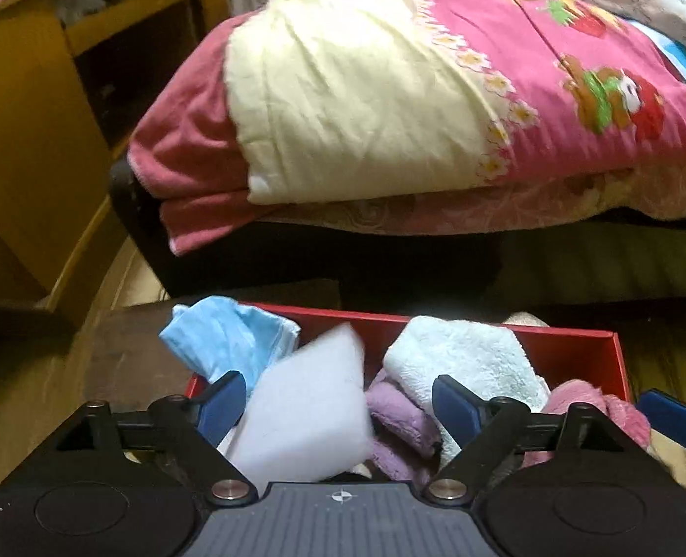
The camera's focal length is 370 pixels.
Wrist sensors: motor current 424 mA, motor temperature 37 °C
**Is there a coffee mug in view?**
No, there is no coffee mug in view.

**Which one is closer to the lens, the blue cloth at pixel [224, 338] or the white fluffy towel at pixel [465, 357], in this image?**
The white fluffy towel.

**What's the distance to the red box at pixel [589, 352] from the camera position?**
Roughly 20.7 centimetres.

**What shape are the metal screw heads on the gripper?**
The screw heads are round.

**Kindly provide the distance between the blue cloth at pixel [224, 338] and point [484, 264].**
Roughly 24.0 centimetres.

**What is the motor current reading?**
The motor current is 424 mA.

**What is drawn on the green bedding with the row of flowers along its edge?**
The bedding with the flower border is pink rather than green, and it has colorful cartoon figures on it.

